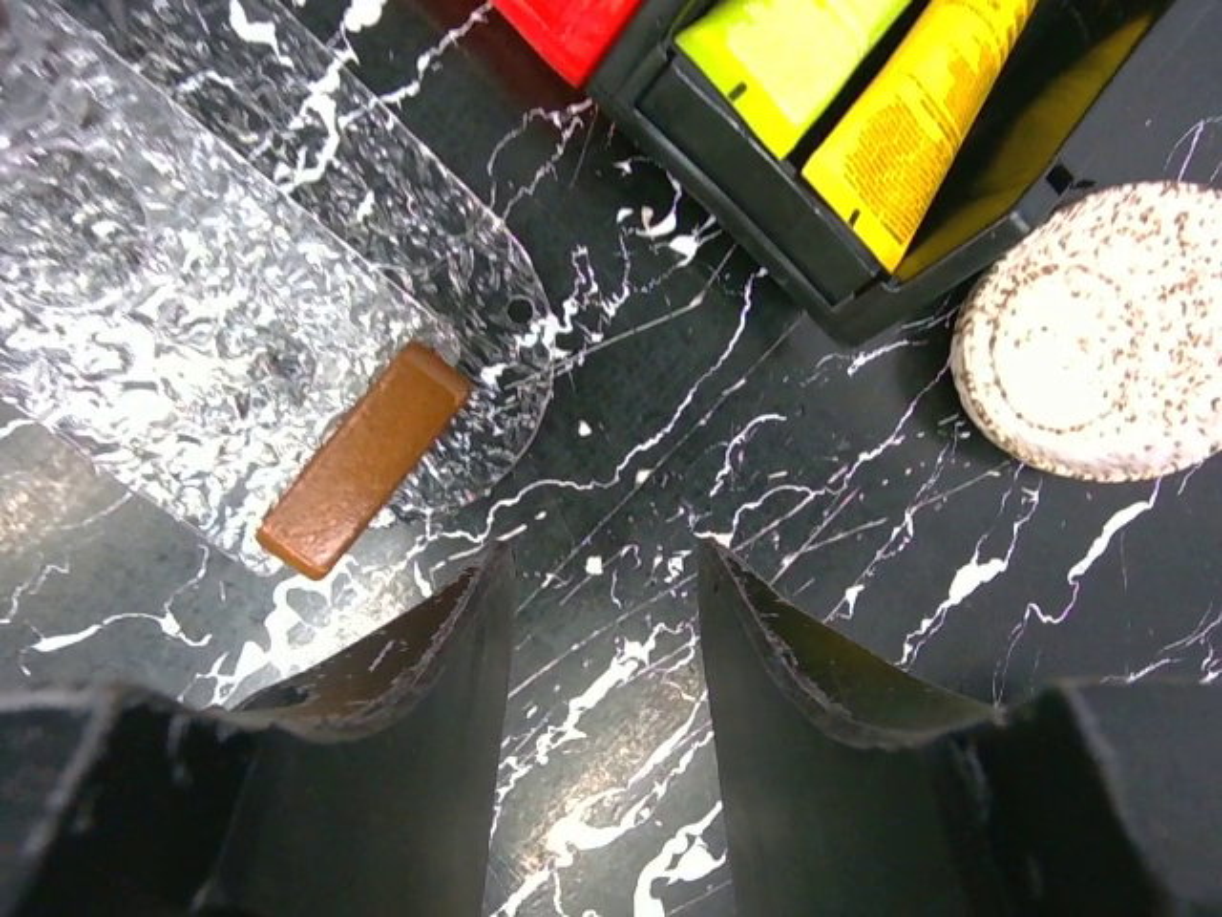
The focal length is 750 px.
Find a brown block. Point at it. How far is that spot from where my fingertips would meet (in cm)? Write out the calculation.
Where the fingertips would meet: pixel (609, 564), depth ~ 14.9 cm
Brown block: pixel (350, 478), depth ~ 17.5 cm
Ahead = object depth - fingertip depth = 17.5 - 14.9 = 2.6 cm
Right of the fingertips ~ -6.1 cm
Down from the fingertips ~ -1.7 cm
Total distance = sqrt(ahead**2 + right**2 + down**2) = sqrt(2.6**2 + (-6.1)**2 + (-1.7)**2) = 6.8 cm
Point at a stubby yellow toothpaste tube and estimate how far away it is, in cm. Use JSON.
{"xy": [881, 167], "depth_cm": 23.2}
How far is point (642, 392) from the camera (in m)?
0.267
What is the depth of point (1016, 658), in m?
0.308
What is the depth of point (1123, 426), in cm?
30.3
